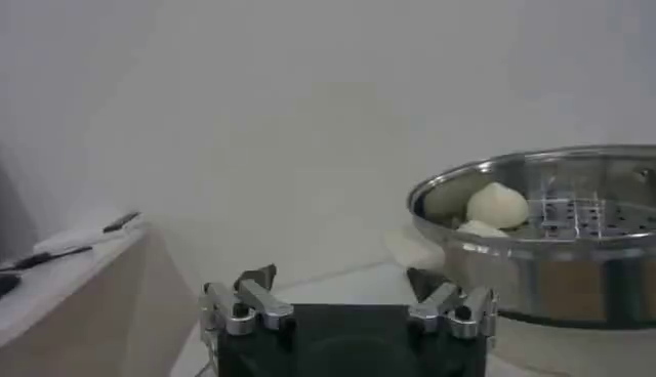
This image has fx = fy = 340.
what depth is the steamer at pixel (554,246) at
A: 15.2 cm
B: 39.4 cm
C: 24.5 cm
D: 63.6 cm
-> C
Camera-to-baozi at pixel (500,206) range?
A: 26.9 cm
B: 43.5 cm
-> B
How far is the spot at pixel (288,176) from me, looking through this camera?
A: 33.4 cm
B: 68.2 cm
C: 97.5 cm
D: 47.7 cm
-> B
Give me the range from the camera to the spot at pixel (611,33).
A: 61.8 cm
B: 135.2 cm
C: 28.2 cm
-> A
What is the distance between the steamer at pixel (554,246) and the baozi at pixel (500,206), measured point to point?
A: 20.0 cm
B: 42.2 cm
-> A
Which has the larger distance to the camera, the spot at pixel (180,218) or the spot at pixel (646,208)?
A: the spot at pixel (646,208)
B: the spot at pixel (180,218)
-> B
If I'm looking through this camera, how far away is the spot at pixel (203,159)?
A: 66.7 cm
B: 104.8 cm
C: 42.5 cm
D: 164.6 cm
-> A
